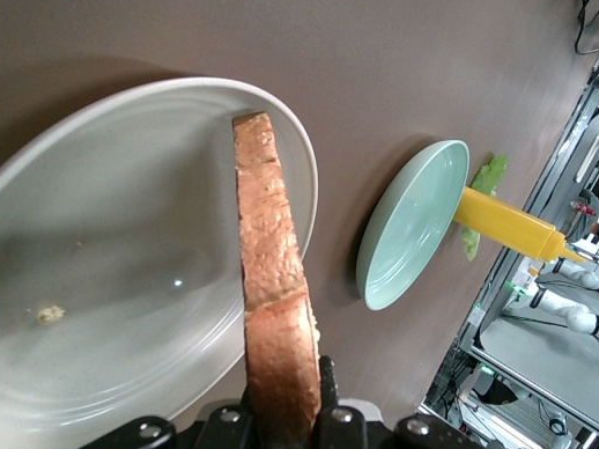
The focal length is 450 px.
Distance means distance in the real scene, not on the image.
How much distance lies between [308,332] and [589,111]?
1872 millimetres

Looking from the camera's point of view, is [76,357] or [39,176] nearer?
[39,176]

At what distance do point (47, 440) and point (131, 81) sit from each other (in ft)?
0.532

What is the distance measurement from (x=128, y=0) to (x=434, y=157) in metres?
0.340

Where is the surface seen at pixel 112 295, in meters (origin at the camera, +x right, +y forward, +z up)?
(-0.087, 0.215, -0.033)

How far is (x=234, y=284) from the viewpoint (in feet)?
0.930

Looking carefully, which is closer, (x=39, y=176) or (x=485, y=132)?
(x=39, y=176)

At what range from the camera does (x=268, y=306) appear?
4.92 inches

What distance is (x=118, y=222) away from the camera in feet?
0.648

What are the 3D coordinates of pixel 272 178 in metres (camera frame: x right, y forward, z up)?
(-0.010, 0.161, 0.016)

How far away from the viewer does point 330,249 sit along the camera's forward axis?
0.390 m

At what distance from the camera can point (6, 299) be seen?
0.173 m

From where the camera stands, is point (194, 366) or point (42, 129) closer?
point (42, 129)

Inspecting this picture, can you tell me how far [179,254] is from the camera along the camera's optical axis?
236 mm

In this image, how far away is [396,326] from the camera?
710 mm

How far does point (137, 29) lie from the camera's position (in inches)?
6.68

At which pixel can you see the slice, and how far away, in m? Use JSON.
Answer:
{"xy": [276, 316], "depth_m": 0.123}

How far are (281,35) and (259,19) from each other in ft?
0.059
